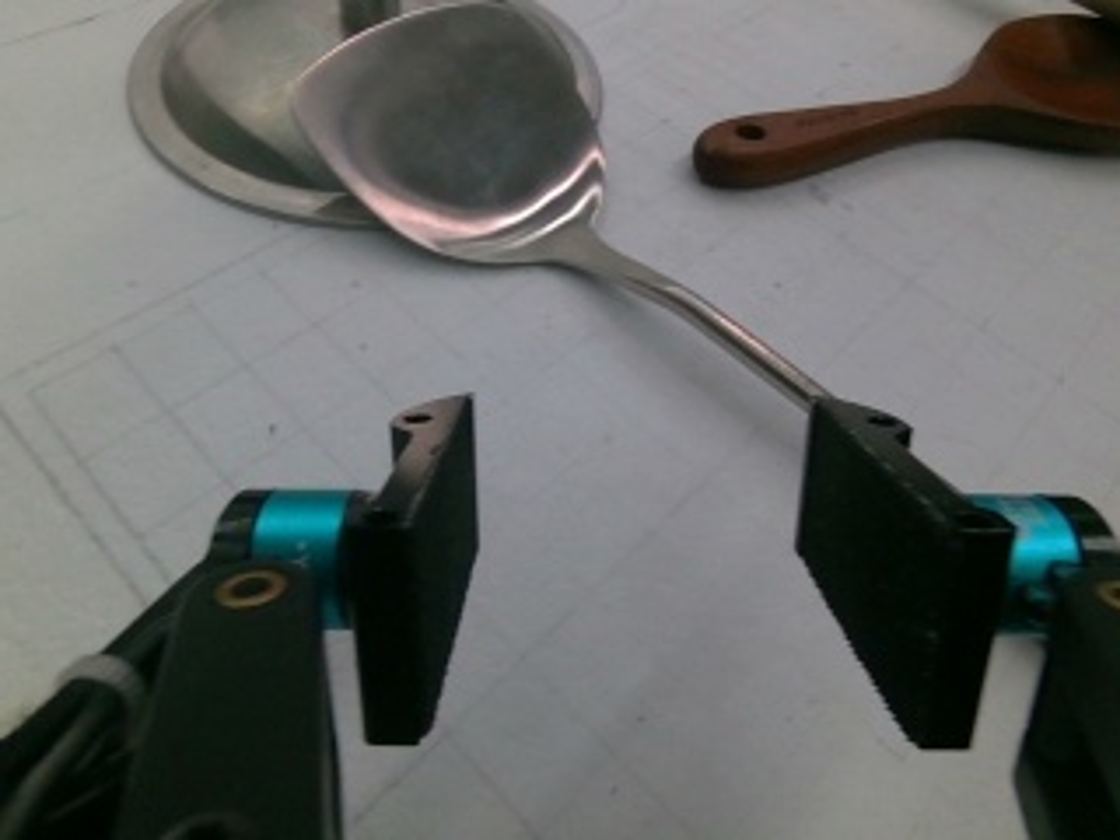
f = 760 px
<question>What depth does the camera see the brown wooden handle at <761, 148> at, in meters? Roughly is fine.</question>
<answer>About 0.23 meters</answer>
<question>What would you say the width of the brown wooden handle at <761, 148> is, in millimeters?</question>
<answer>About 19 millimeters</answer>
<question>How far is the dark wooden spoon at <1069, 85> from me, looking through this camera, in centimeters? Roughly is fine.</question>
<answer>About 27 centimeters</answer>
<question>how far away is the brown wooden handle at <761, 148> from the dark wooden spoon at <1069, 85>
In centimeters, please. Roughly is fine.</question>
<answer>About 13 centimeters</answer>
